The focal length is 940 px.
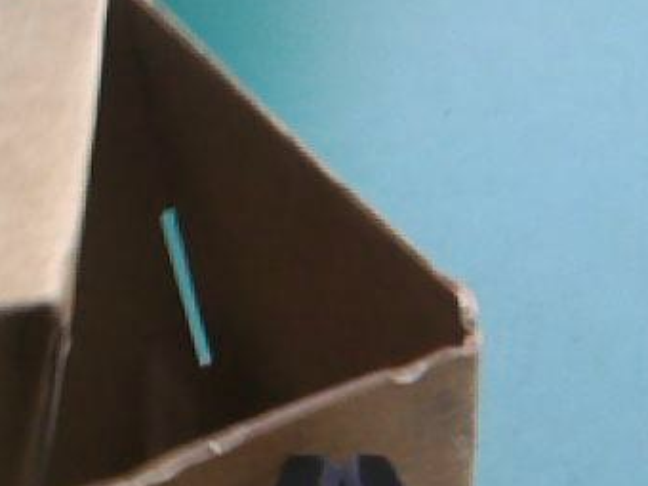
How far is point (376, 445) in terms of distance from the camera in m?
0.131

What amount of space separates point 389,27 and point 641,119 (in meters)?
0.129

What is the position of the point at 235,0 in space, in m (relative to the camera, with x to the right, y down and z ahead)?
(-0.045, -0.123, 0.487)

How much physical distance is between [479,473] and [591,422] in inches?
1.73

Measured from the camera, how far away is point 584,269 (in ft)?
1.189

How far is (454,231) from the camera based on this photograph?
14.90 inches

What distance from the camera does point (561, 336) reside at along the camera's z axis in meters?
0.345

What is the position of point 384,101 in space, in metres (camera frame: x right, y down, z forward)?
(0.027, -0.064, 0.430)

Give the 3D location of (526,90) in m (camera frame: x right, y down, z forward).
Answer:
(0.092, -0.069, 0.430)

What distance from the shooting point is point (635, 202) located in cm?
38.3

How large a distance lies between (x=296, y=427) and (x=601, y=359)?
240 millimetres

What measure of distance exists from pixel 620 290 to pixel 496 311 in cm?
4.8

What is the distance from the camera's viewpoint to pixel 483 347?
343 mm

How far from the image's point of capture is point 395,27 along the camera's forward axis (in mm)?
465

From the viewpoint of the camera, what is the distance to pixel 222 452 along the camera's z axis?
118 mm

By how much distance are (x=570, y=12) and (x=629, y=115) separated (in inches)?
3.01

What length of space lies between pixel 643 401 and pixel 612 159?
0.117 metres

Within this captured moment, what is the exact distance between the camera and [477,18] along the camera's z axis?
0.468m
